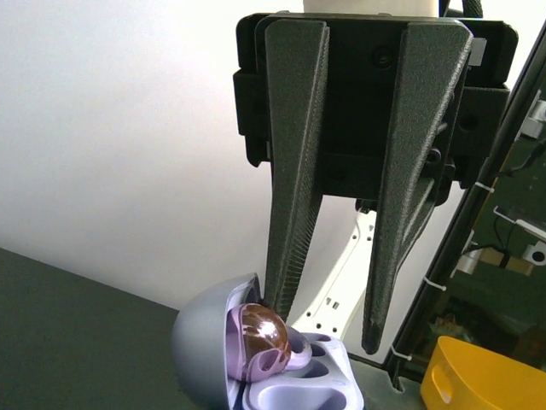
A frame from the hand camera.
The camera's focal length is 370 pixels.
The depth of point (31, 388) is 438 mm.
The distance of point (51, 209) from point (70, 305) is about 203 mm.
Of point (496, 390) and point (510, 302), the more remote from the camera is point (510, 302).
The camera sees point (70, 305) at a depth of 604 mm.
